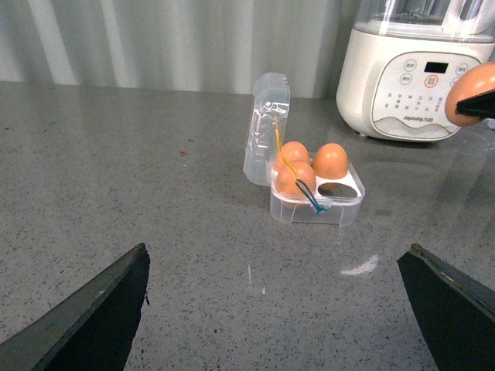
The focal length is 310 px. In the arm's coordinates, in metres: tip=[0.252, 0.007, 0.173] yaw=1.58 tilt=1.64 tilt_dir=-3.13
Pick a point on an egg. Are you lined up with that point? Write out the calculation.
Egg: at (330, 162)
Where the gripper would land if lowered vertically: below the image
Gap right in the image ≈ 0.087 m
Gap up in the image ≈ 0.244 m
Image right, in the arm's axes = (cos(yaw), sin(yaw)) = (cos(1.58), sin(1.58)) = (-0.009, 1.000)
Image up, in the arm's axes = (-sin(yaw), cos(yaw)) = (-1.000, -0.009)
Move = gap right × image right + gap up × image up = 0.087 × (-0.009, 1.000) + 0.244 × (-1.000, -0.009) = (-0.245, 0.085) m
Target = tip + move = (0.252, 0.007) + (-0.245, 0.085) = (0.007, 0.092) m
Distance to move = √((-0.245)² + 0.085²) = 0.259 m
Lined up (within 0.02 m)? 0.259 ≥ 0.02, so no
